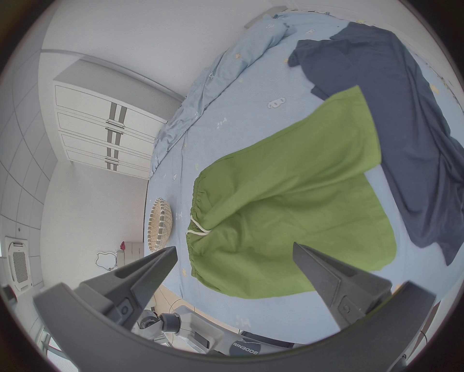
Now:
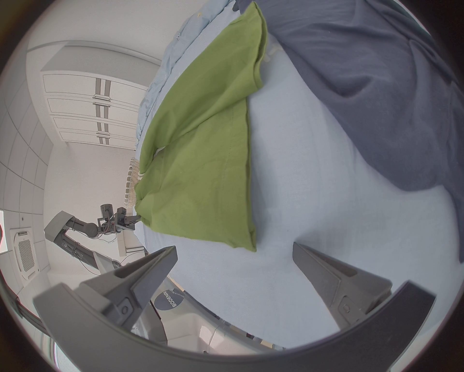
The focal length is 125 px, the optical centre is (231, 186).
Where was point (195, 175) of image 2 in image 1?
hidden
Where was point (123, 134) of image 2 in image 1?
[133, 163]
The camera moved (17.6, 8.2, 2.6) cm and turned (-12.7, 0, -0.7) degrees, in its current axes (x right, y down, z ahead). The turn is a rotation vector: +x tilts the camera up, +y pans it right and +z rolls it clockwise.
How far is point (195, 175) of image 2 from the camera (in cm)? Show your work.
Match in image 1: hidden, so can't triangulate
Depth by eye: about 15.6 cm
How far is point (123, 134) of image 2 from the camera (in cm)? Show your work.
Match in image 1: (133, 163)
Lens distortion: too large to triangulate
Depth by eye: about 155.7 cm
